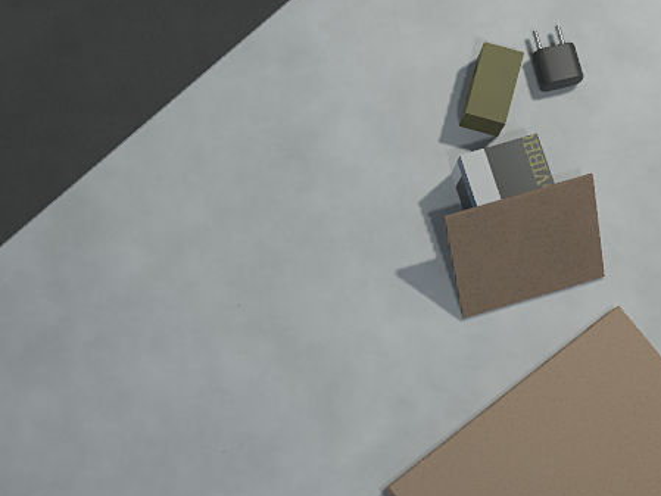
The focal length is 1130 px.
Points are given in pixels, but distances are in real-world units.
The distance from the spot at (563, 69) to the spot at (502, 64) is 5 cm.
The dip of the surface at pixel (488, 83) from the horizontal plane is 0°.
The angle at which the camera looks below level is 77°.
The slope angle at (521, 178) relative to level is 0°.
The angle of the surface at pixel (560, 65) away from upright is 90°.
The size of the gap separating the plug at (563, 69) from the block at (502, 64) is 1 cm.
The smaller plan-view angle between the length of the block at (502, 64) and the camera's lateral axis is 75°.
